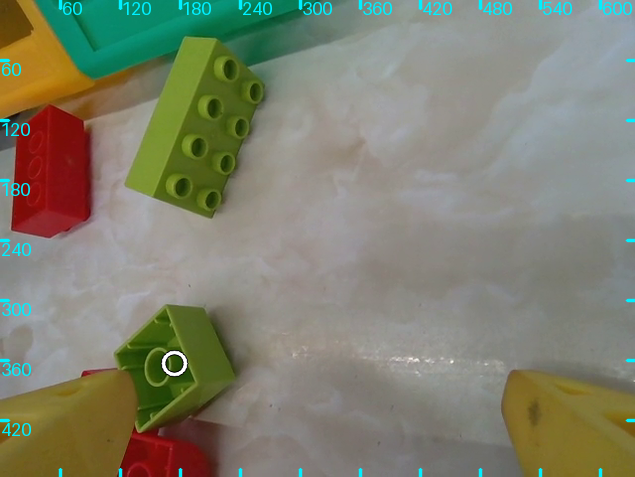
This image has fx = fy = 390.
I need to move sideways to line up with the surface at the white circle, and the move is 5.0 cm to the left.
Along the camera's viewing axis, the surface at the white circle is 13.3 cm out.
